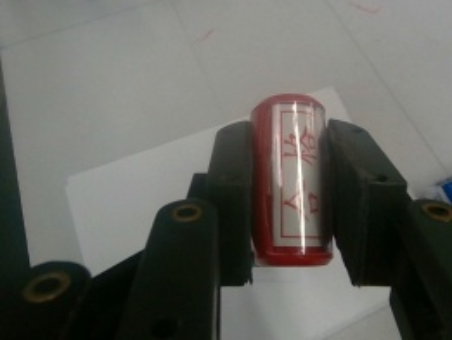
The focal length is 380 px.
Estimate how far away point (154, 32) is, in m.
0.23
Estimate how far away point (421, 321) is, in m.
0.07
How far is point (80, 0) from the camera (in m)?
0.24
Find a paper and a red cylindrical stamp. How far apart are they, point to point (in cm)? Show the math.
Paper: pixel (300, 302), depth ≈ 15.9 cm
Red cylindrical stamp: pixel (290, 231), depth ≈ 8.8 cm
Difference in the image plane ≈ 5.0 cm
Depth difference = 15.9 - 8.8 = 7.1 cm
Total distance = √(difference in the image plane² + depth difference²) = √(5.0² + 7.1²) = 8.7 cm
